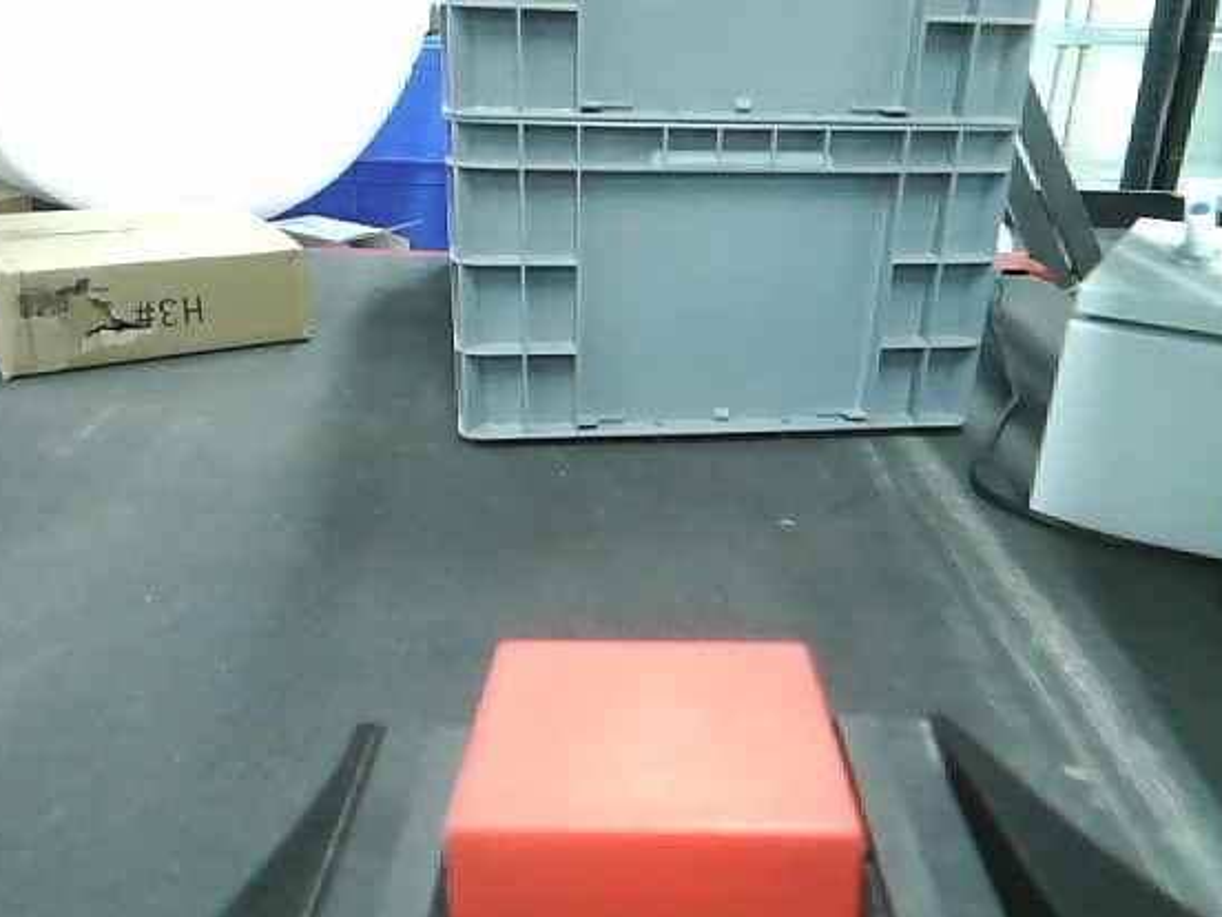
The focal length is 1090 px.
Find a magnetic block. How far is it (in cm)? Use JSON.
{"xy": [656, 851], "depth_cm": 8.8}
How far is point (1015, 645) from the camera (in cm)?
57.9
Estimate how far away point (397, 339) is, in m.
1.02
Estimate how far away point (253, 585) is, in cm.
61.7
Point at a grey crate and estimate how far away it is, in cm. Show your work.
Location: (718, 222)
Opposite edges: (454, 280), (990, 280)
Apparent size = 990 - 454 = 536 px
Physical size ≈ 38.4 cm
Depth = focal length * physical size / apparent size = 1090 * 38.4 / 536 = 78.1 cm
